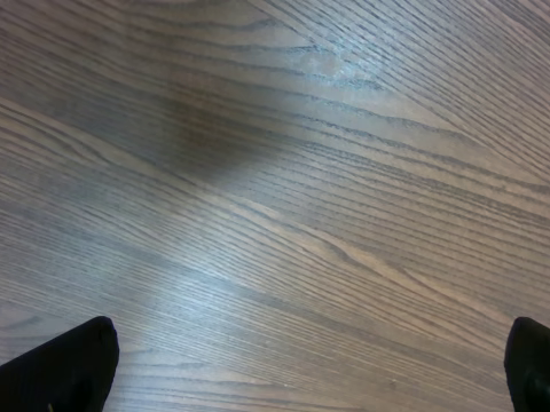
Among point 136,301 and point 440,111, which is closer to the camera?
point 440,111

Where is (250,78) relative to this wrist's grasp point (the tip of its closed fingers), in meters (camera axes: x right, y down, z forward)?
(-0.023, -0.120, 0.157)

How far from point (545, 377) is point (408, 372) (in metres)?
0.34

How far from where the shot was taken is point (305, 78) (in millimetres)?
254

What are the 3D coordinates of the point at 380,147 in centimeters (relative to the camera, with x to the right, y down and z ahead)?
(8.0, -4.4, 27.5)

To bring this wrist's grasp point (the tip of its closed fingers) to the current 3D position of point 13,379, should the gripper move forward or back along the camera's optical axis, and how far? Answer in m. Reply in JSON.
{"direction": "back", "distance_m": 0.028}

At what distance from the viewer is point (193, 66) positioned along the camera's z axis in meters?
0.25

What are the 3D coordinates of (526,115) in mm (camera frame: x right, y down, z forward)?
(194, -70, 270)

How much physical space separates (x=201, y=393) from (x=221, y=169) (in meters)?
0.23

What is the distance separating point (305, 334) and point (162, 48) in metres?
0.26

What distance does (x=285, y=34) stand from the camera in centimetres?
24.3

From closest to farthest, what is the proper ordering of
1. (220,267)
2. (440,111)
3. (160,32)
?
1. (160,32)
2. (440,111)
3. (220,267)

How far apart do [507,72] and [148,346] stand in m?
0.37

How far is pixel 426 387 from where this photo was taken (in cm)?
38.0

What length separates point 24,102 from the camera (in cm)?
25.2

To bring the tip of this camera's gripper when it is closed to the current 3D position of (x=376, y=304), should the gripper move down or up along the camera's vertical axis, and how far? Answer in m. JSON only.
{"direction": "down", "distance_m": 0.056}

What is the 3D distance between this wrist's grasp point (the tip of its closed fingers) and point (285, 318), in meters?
0.25

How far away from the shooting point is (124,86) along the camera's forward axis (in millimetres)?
251

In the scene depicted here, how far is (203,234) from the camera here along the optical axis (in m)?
0.29

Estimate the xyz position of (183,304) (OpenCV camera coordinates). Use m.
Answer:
(-0.076, 0.084, 0.321)

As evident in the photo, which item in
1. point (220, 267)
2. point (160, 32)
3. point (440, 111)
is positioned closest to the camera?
point (160, 32)

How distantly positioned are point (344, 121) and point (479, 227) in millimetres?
154

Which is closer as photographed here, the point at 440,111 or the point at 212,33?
the point at 212,33

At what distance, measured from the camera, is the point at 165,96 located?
0.25 meters

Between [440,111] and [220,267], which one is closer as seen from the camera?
[440,111]

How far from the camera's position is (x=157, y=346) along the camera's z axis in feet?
1.11

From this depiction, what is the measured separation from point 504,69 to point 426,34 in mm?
66
